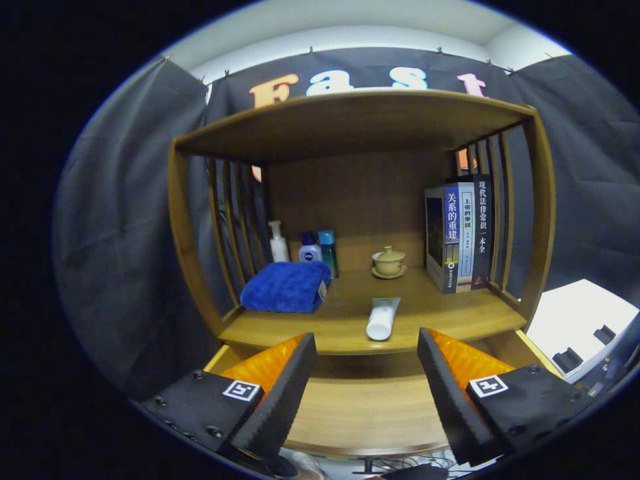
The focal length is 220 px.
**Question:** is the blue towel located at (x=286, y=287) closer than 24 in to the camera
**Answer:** yes

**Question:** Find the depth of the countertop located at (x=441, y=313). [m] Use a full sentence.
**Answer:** The depth of the countertop located at (x=441, y=313) is 0.31 m.

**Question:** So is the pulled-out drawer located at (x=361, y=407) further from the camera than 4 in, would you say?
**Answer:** yes

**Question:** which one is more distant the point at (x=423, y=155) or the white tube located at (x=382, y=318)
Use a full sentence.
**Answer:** Of the two, the point at (x=423, y=155) and the white tube located at (x=382, y=318), the farther is the point at (x=423, y=155).

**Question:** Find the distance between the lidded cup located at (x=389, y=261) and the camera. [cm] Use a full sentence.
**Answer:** In camera coordinates, the lidded cup located at (x=389, y=261) has a depth of 49 cm.

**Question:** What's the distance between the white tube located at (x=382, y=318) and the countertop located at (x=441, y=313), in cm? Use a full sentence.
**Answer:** The actual distance between the white tube located at (x=382, y=318) and the countertop located at (x=441, y=313) is close to 12 cm.

